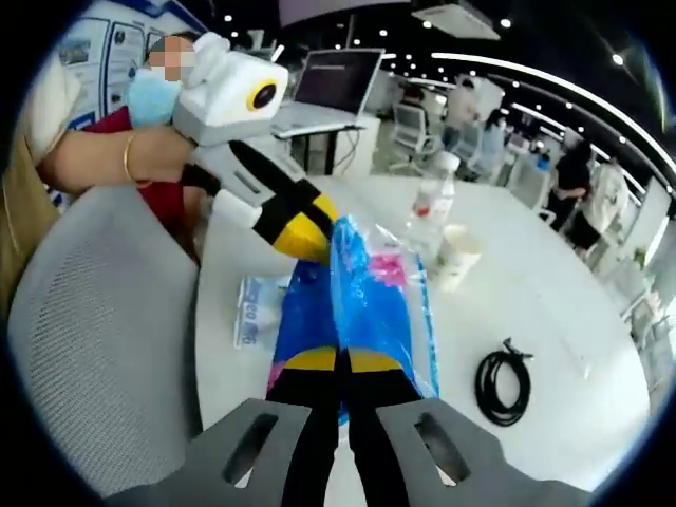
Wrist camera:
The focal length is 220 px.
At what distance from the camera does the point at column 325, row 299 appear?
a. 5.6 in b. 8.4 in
a
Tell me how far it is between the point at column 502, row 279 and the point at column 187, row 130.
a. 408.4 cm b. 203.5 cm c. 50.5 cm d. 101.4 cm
c
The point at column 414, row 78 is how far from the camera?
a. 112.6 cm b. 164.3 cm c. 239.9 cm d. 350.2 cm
d
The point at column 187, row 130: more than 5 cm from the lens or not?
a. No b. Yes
b
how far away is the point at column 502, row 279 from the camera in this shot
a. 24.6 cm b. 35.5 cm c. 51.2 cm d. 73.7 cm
b
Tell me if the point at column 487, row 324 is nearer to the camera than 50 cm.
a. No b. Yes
b
